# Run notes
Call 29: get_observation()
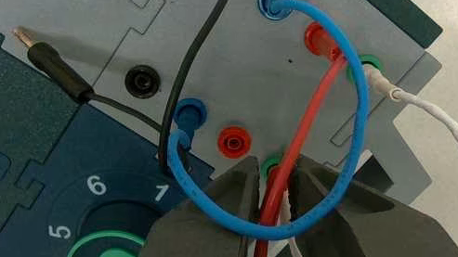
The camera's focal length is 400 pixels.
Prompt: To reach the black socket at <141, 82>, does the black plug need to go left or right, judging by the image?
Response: right

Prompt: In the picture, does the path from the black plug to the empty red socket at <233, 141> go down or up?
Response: down

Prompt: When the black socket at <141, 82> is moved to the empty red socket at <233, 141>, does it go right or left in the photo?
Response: right

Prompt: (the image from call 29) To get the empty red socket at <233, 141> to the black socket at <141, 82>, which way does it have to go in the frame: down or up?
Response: up

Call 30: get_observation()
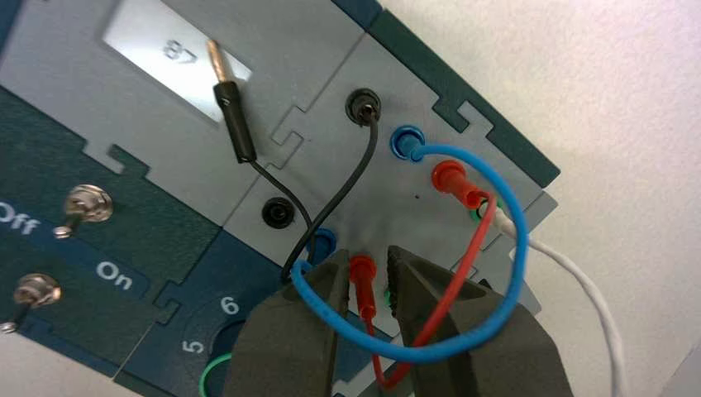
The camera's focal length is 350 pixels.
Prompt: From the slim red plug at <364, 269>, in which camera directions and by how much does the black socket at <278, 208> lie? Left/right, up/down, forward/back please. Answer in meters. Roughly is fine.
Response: 0.04 meters to the left, 0.03 meters up, 0.01 meters back

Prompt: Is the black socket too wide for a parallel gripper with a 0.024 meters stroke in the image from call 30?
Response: no

